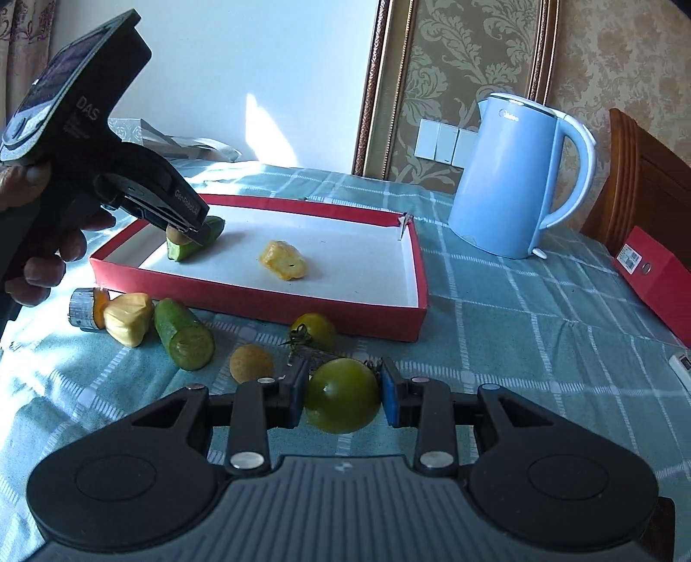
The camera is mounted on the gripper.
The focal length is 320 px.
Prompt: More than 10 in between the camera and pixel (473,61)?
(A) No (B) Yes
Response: B

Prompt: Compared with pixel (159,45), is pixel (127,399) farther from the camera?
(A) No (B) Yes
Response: A

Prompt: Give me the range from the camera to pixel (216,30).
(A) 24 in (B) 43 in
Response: A

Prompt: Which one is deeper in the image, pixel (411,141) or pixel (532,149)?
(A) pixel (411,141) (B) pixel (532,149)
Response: A

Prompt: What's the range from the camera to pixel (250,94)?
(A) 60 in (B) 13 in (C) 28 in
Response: C

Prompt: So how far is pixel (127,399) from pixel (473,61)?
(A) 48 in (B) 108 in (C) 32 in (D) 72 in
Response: C

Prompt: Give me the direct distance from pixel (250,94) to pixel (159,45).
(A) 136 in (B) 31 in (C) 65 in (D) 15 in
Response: D

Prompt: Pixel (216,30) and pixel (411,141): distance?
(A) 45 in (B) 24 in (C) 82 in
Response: B

